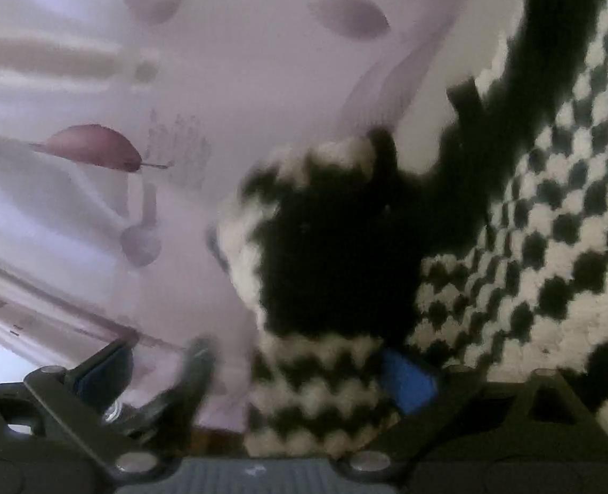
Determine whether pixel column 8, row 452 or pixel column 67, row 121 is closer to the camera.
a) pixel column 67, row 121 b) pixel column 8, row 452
b
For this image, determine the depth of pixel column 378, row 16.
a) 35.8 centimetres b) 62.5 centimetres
a
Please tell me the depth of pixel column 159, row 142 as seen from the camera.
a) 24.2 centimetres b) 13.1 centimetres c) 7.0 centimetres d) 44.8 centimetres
d
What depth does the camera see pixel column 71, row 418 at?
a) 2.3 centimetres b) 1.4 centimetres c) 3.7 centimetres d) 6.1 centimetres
d
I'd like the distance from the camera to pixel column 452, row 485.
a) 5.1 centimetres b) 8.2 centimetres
a
